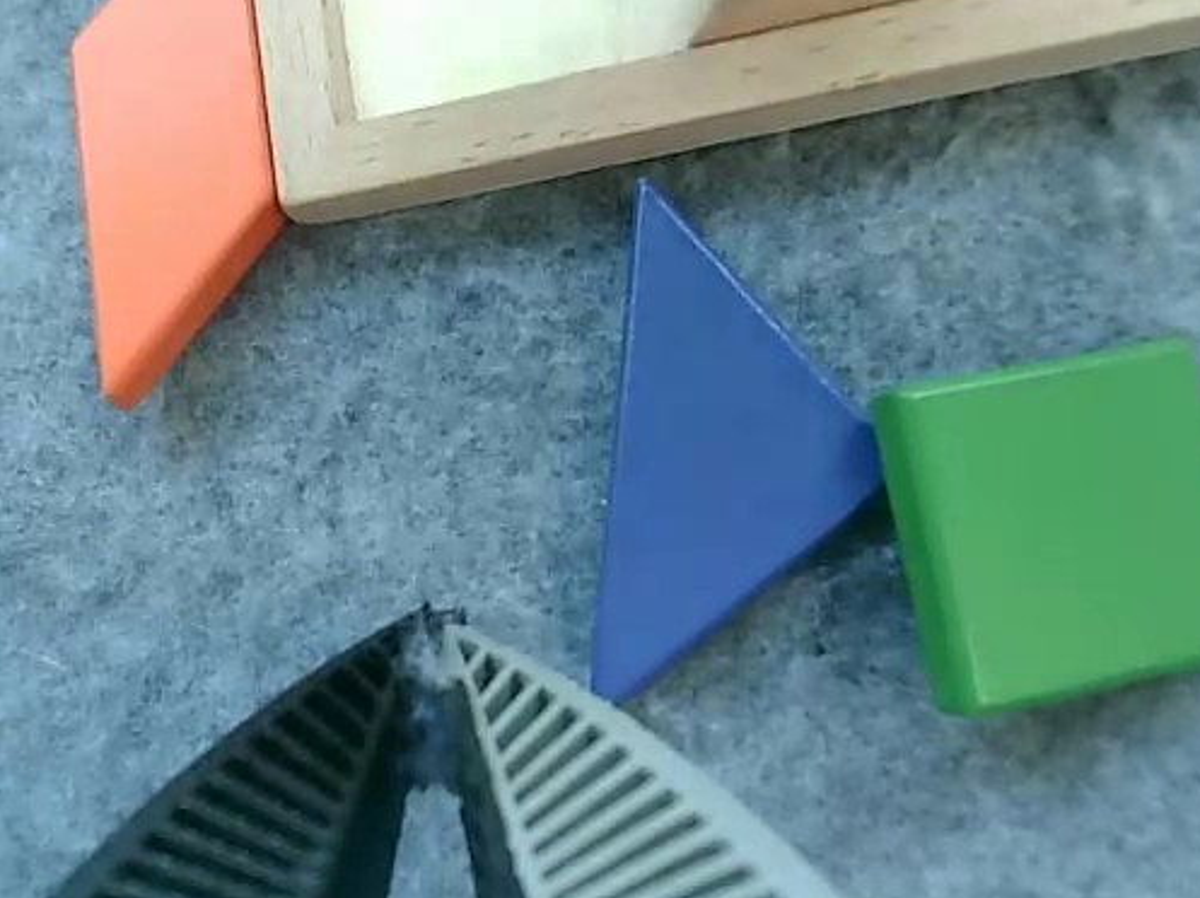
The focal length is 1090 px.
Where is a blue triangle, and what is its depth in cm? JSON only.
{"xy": [706, 469], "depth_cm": 12.6}
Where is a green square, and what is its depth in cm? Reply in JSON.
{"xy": [1068, 525], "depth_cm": 11.2}
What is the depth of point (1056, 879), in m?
0.12
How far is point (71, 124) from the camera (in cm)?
15.7
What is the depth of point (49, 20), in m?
0.16
